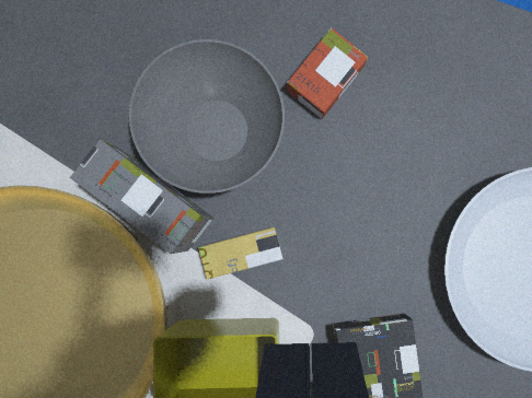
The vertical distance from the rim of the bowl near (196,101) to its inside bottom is 4.8 cm.
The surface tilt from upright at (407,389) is 90 deg.
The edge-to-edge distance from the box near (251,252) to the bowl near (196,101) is 5.3 cm.
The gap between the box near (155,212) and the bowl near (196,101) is 0.4 cm.
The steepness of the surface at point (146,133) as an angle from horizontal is 60 deg.
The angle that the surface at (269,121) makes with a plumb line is 36 deg.
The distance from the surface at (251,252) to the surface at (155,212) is 9.5 cm.
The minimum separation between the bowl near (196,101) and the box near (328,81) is 2.4 cm.
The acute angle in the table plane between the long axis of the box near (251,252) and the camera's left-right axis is 15 deg.
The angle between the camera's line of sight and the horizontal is 84 deg.
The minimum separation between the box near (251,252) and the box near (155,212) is 0.7 cm.
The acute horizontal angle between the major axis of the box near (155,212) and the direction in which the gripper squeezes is 39 deg.
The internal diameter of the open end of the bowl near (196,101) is 12.8 cm.
